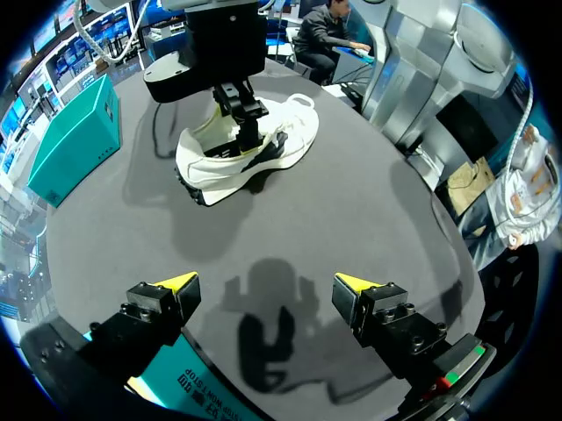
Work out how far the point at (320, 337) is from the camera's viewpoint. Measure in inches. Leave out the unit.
8.8
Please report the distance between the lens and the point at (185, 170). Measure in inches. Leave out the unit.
8.8
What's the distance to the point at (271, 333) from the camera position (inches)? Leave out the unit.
8.8
